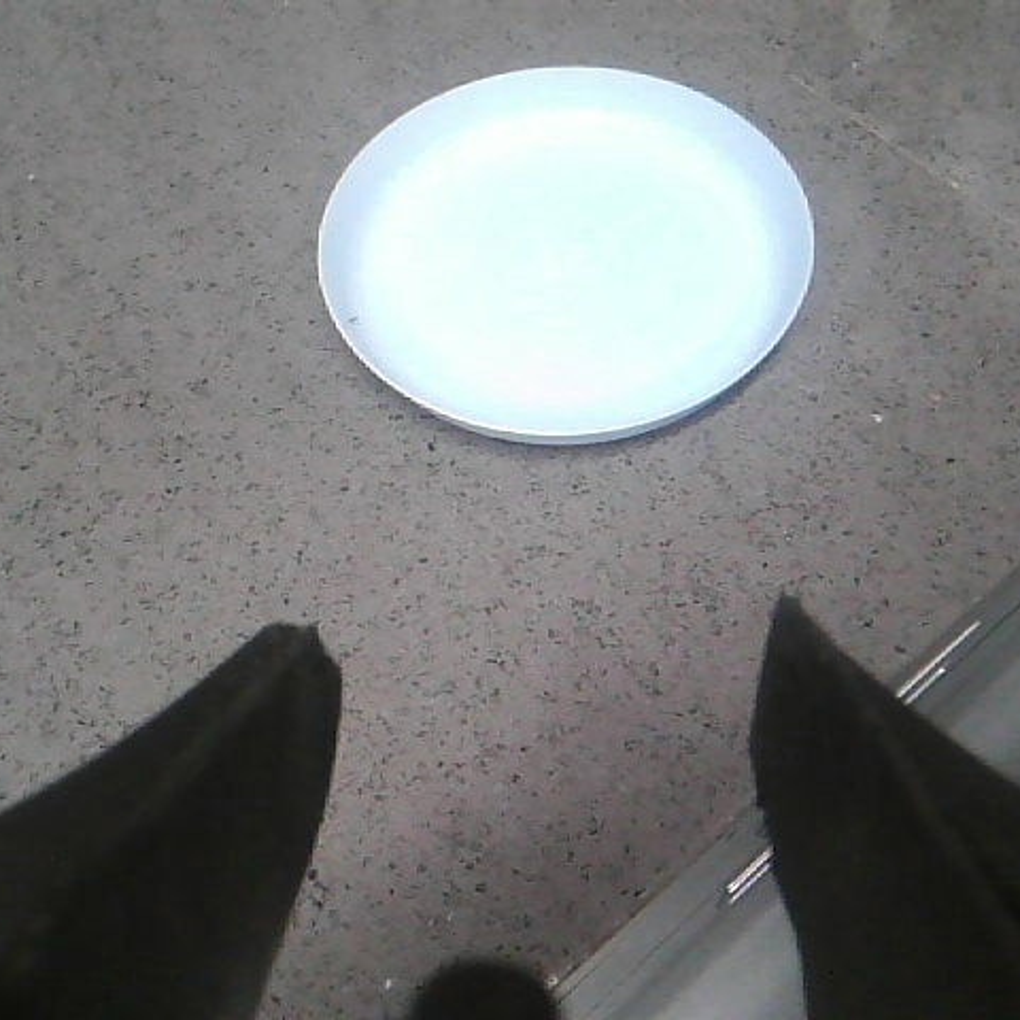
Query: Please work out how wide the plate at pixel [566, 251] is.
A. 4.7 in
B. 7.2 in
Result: B
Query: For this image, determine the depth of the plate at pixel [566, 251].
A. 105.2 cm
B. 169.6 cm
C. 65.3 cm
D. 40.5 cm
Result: D
